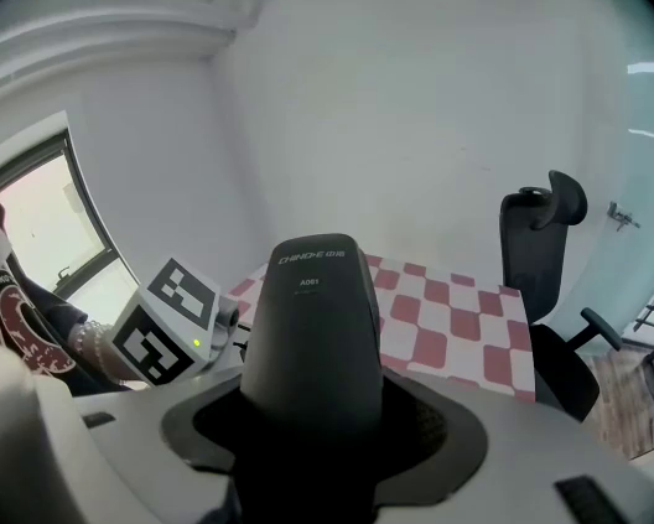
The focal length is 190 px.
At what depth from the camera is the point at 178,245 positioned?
1.062 metres

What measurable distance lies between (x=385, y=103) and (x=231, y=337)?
3.521 ft

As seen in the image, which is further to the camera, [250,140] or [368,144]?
[250,140]

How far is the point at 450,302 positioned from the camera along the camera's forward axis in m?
0.409

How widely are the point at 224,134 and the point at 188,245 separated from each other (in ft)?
2.910

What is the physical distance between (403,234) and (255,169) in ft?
3.700

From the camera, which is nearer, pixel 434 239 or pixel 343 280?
pixel 343 280

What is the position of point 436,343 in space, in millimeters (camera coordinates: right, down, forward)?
(223, 162, 330)

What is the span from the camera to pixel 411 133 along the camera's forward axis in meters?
0.764

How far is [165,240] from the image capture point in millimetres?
972

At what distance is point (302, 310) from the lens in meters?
0.084

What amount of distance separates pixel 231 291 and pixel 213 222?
0.995 metres

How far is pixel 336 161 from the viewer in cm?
101.1

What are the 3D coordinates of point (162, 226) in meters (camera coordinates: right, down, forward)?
(-1.029, -0.242, 0.941)

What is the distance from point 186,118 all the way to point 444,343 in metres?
1.717

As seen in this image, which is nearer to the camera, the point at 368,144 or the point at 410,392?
the point at 410,392

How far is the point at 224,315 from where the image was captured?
0.150 metres

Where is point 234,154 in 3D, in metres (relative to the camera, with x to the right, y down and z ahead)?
(-0.706, -0.849, 1.265)

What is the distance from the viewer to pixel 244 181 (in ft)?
4.546

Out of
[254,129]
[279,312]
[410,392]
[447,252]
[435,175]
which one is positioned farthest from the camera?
[254,129]

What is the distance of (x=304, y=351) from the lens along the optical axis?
0.073m

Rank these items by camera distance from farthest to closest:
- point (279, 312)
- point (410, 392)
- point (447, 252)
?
point (447, 252), point (279, 312), point (410, 392)

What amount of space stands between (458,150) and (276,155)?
1.050m
